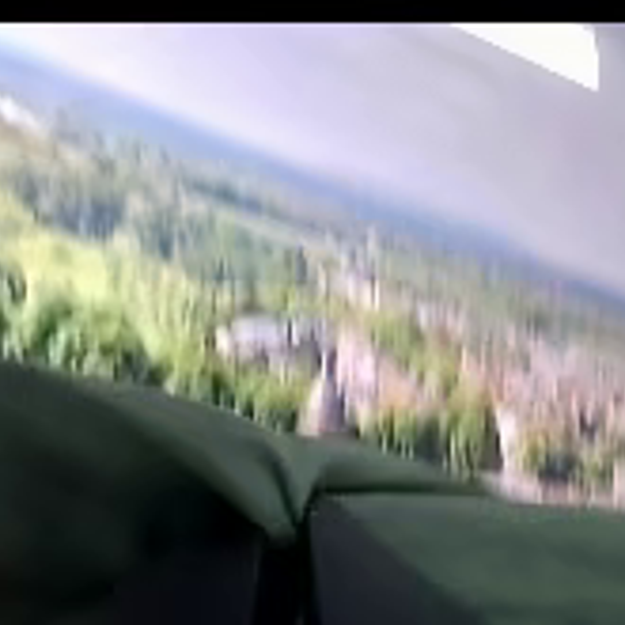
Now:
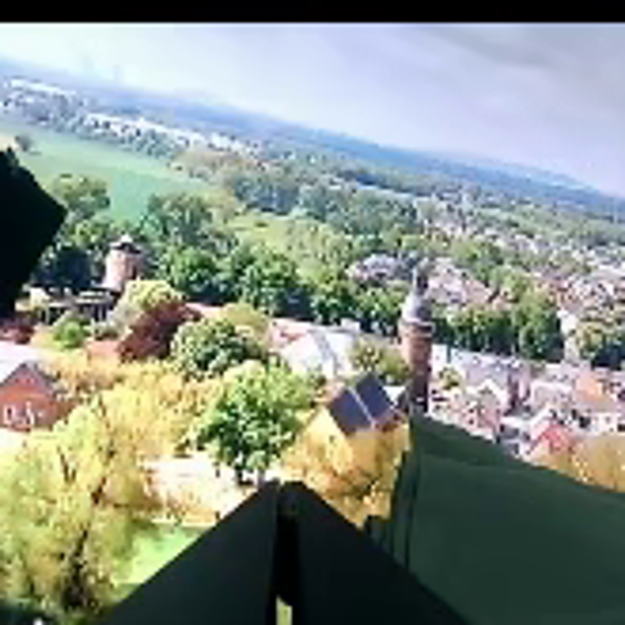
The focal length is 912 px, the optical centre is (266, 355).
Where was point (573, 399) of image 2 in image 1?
hidden
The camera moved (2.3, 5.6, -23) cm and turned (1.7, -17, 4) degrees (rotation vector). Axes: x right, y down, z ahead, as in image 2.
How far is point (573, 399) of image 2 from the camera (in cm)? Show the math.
Match in image 1: hidden, so can't triangulate
Depth ≈ 54.5 cm
